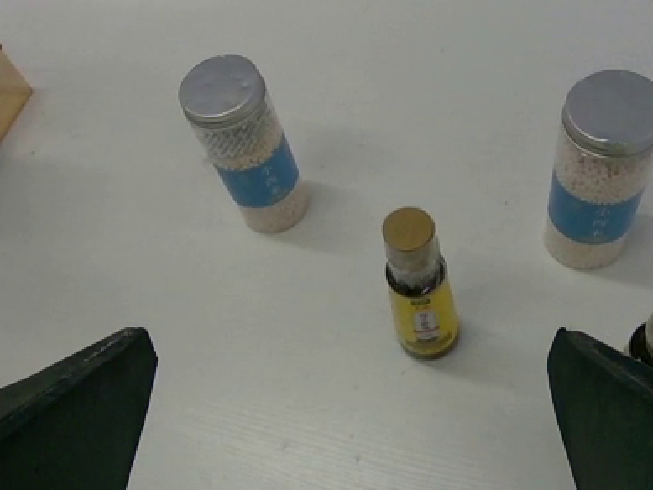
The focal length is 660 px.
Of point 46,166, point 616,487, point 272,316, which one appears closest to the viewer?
point 616,487

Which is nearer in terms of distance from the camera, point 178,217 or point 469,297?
point 469,297

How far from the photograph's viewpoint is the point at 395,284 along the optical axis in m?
0.390

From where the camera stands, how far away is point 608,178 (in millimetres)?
389

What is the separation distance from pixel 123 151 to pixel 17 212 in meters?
0.113

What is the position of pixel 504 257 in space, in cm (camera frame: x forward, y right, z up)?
(50.1, 13.6, -1.0)

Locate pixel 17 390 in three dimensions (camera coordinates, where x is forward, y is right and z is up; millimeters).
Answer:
(106, -49, -23)

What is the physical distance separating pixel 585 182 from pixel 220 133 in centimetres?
23.6

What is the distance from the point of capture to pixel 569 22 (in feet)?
2.005

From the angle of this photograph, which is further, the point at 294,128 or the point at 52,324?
the point at 294,128

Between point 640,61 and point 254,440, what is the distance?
456 mm

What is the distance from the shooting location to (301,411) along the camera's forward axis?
474 mm

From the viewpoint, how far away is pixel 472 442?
0.438 m

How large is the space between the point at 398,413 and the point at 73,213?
35.4cm

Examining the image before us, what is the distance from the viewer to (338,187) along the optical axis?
56.7 centimetres

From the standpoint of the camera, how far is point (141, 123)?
0.654 metres

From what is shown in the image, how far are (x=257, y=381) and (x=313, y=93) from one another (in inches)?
11.14

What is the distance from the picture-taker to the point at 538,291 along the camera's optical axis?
482mm

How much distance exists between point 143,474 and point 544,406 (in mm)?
285

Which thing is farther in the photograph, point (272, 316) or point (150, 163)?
point (150, 163)

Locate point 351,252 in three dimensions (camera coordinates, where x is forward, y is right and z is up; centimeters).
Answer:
(53.2, 2.0, -0.6)

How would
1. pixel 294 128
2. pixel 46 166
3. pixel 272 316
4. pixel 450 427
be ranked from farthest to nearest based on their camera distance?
pixel 46 166 → pixel 294 128 → pixel 272 316 → pixel 450 427

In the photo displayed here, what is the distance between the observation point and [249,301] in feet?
1.733
